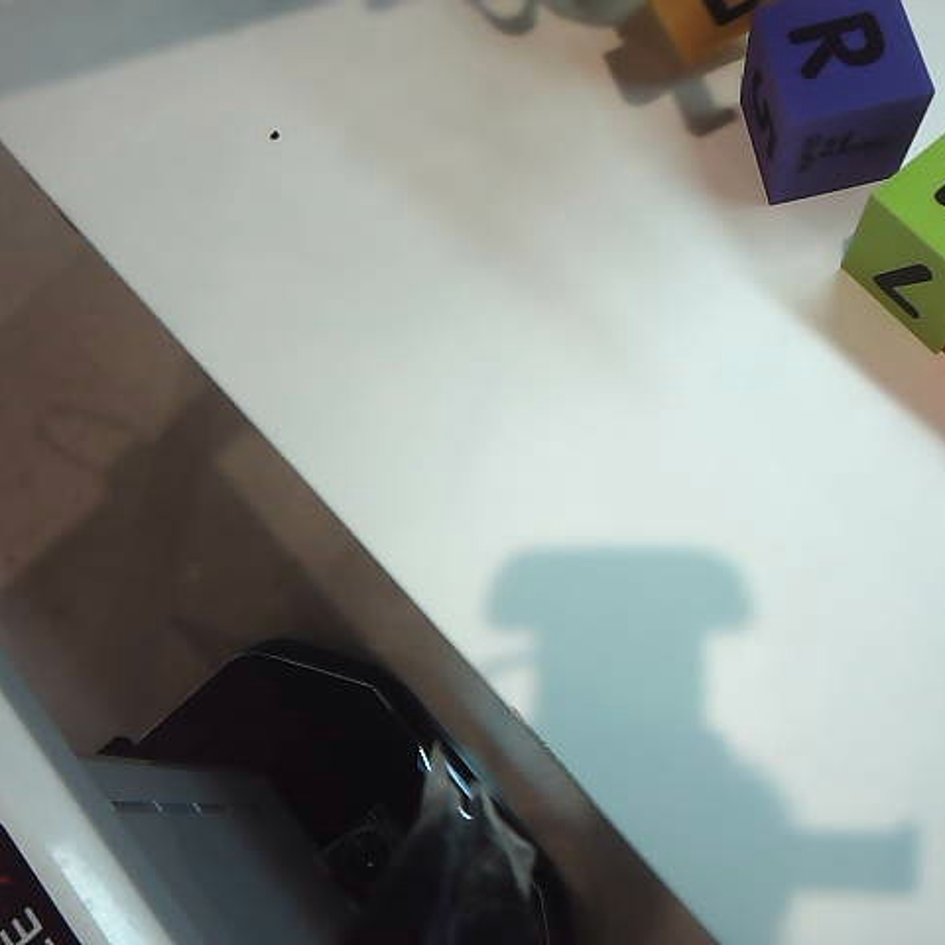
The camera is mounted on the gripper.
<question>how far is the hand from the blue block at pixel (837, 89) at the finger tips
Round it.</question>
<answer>12 inches, roughly.</answer>
